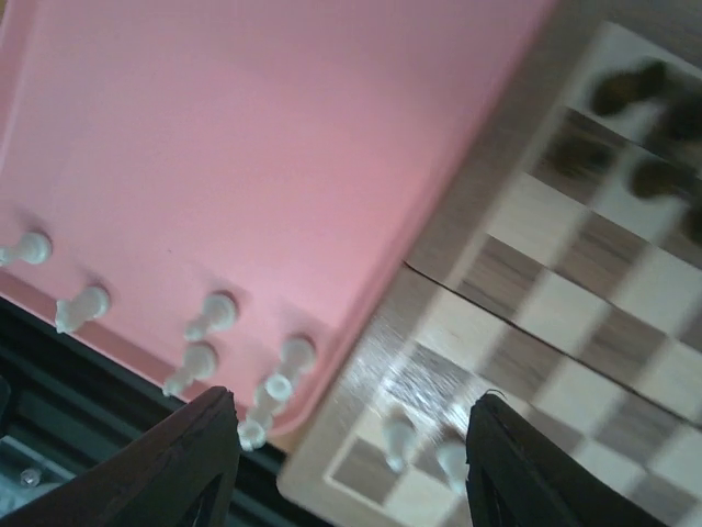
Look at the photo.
| the pink tray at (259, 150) vertical misalignment, end effector frame | up 3 cm |
| L/R of the pink tray w.r.t. gripper | left |
| end effector to the pink tray axial | 14 cm |
